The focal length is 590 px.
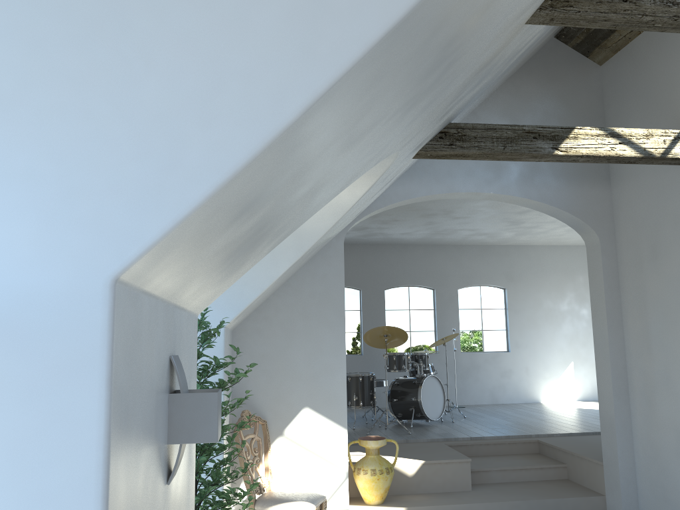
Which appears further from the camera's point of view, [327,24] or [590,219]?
[590,219]

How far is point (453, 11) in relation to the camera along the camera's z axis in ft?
4.10

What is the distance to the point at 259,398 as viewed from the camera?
17.0 ft

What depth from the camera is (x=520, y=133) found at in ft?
14.8

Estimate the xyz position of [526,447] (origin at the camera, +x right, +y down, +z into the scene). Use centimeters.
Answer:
(226, 233, 711)

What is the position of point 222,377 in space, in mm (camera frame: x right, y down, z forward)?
(-805, 842, 4047)

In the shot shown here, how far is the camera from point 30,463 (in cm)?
90

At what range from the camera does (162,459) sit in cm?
143

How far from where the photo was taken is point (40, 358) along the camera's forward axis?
92 cm

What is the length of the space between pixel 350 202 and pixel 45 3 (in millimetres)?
3034

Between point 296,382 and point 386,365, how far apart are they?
3.28 metres

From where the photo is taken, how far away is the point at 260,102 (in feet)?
3.25

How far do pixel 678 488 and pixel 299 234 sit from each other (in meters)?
3.92

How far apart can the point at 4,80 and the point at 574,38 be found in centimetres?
614

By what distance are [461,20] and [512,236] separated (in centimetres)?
930

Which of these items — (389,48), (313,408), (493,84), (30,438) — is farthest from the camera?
(313,408)

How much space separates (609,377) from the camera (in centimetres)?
570

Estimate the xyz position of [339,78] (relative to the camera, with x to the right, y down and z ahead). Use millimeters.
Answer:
(-1, -301, 1001)

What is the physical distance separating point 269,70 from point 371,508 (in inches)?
206

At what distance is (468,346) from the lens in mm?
10926

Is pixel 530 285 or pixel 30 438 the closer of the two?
pixel 30 438

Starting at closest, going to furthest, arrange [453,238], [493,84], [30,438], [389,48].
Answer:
[30,438]
[389,48]
[493,84]
[453,238]

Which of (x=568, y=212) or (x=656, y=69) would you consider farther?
(x=568, y=212)
